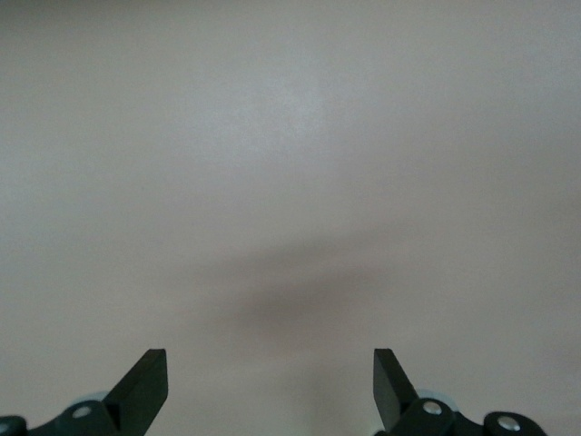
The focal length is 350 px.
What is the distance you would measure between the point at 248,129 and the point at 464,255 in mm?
422

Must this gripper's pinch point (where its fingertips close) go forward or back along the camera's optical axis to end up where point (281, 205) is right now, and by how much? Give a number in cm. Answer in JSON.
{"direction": "forward", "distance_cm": 42.0}

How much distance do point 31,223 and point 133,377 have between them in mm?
599

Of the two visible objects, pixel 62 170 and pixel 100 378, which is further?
pixel 100 378

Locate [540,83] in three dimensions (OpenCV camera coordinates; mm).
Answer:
(399, -224, 562)

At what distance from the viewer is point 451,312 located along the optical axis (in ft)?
2.020

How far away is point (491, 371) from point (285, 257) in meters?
0.430

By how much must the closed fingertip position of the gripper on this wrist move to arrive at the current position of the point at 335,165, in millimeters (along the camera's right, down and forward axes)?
(79, -154, 412)

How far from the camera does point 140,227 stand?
0.586 metres

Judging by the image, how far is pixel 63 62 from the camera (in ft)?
1.793

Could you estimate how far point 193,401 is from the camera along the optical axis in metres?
0.633

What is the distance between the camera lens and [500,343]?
62.6cm

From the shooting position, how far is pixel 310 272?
0.602 metres

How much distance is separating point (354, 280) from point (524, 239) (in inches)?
11.80

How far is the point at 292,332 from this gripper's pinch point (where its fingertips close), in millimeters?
472

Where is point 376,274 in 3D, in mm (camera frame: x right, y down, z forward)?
(142, 91, 604)

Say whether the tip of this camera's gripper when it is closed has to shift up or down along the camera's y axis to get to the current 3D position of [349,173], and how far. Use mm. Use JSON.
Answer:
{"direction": "up", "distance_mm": 143}

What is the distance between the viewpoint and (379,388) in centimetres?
13.7

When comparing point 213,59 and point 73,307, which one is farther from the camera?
point 73,307

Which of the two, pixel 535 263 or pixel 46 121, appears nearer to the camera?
pixel 46 121

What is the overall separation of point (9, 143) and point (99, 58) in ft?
0.664

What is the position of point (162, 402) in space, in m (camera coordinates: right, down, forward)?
(-0.056, 0.077, 0.148)

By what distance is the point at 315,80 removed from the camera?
55.7 cm

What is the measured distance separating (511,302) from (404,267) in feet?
0.673

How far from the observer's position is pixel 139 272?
0.597 meters
